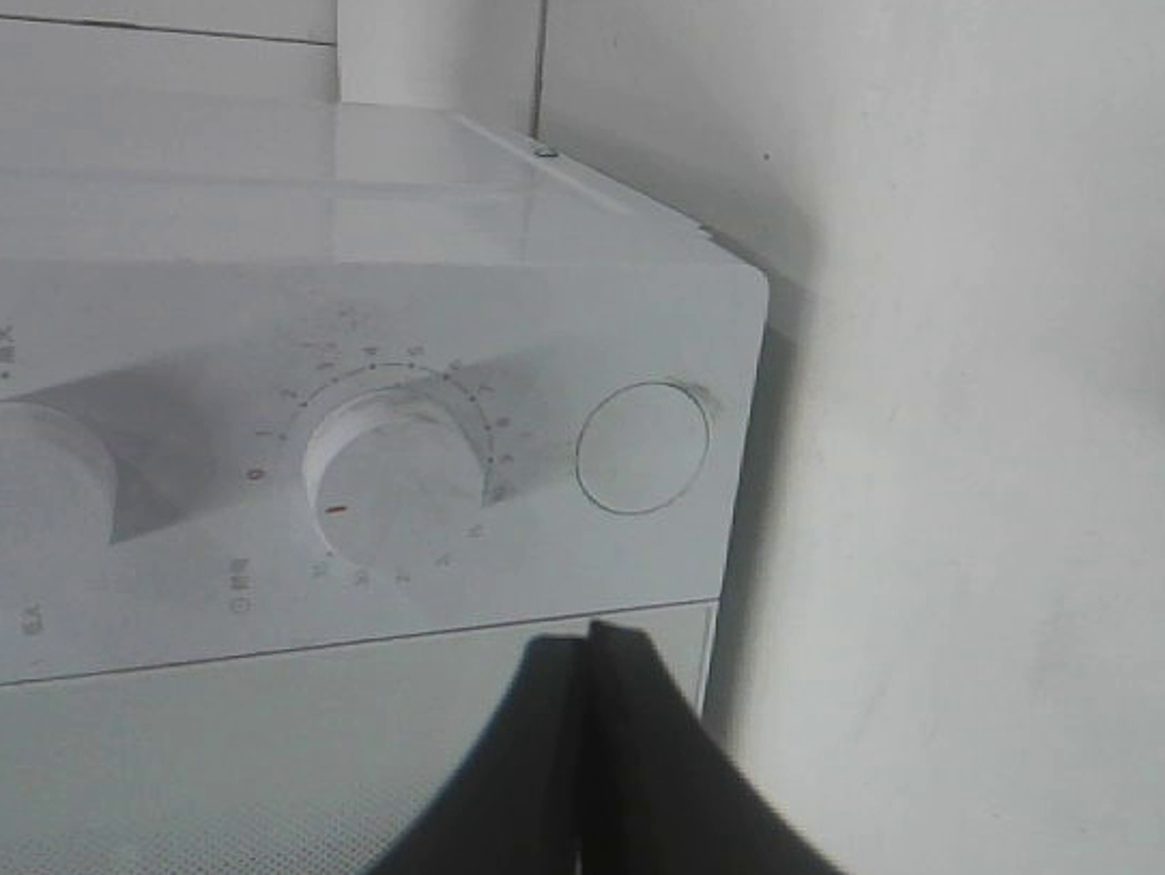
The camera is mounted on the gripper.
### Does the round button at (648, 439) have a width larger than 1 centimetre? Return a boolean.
True

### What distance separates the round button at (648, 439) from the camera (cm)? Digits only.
26.6

